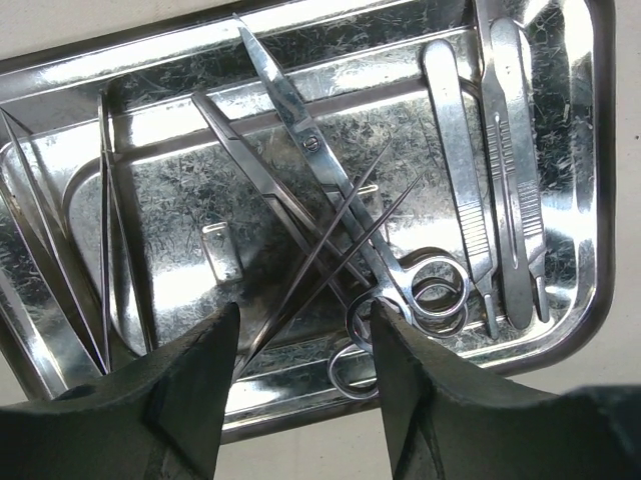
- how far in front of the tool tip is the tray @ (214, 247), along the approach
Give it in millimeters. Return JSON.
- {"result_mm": 21}
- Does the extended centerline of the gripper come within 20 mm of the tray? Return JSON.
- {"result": false}
